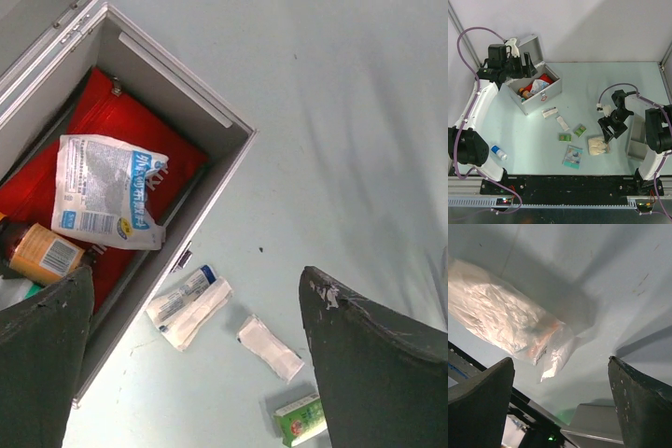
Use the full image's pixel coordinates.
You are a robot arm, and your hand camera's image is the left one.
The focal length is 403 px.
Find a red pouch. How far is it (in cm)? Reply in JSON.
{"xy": [127, 121], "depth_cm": 36.5}
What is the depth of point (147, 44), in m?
0.316
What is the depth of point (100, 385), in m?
0.379
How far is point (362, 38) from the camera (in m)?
0.544
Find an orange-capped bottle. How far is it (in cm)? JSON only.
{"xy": [29, 247], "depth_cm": 32.5}
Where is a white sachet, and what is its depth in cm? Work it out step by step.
Location: (108, 191)
Endpoints: (106, 246), (116, 139)
Span in the image = √((116 − 106)² + (246 − 139)²) = 107 px
Actual span ≈ 9.2 cm
Distance = focal length × actual span ÷ span in the image = 403 × 9.2 ÷ 107 = 34.7 cm
